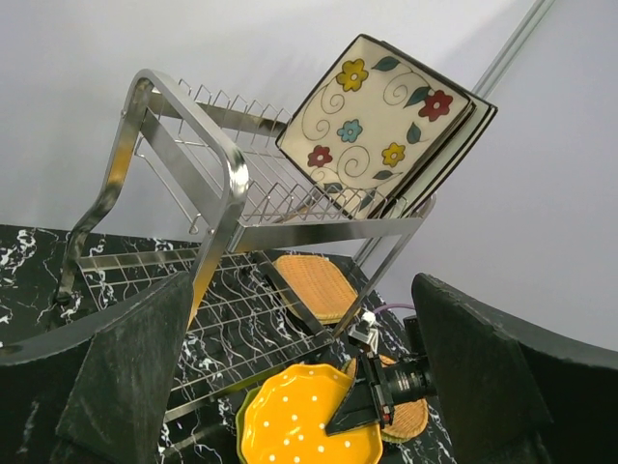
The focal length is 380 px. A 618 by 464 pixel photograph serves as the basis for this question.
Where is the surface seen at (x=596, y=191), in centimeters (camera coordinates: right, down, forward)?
(57.2, -8.7, 74.5)

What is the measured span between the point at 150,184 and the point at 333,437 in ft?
1.787

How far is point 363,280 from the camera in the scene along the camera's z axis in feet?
3.628

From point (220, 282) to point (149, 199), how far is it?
221 millimetres

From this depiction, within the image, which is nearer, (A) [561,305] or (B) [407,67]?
(B) [407,67]

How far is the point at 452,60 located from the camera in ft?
2.838

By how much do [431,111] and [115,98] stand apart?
48.0 cm

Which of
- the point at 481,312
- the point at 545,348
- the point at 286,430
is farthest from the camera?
the point at 286,430

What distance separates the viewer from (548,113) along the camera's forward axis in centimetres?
82.7

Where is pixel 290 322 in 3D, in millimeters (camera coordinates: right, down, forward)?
(-43, 186, 807)

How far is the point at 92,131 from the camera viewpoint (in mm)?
608

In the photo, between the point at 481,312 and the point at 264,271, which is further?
the point at 264,271

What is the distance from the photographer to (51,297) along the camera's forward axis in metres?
0.584

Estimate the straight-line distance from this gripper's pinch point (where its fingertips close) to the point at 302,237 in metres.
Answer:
0.234

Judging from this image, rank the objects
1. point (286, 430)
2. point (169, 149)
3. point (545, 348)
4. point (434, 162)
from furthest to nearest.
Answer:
point (286, 430), point (434, 162), point (169, 149), point (545, 348)

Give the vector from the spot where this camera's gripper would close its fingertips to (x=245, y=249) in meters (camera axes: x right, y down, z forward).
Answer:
(-0.056, -0.007, 0.187)

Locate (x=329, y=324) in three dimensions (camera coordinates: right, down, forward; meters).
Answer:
(0.045, 0.206, 0.875)

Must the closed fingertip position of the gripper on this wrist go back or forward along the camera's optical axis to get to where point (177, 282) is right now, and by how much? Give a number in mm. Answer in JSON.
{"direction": "back", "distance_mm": 19}

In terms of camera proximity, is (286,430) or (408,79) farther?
(286,430)

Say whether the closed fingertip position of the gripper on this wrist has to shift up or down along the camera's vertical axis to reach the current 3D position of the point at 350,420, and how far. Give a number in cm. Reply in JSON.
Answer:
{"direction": "down", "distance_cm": 24.4}

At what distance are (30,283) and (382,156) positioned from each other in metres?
0.573

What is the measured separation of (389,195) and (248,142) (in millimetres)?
340

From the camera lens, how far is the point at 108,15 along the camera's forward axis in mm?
517

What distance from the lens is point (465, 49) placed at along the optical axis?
86.3cm

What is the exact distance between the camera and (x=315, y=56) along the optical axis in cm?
70.4

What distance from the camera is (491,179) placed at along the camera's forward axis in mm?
904

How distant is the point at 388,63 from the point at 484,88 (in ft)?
1.777
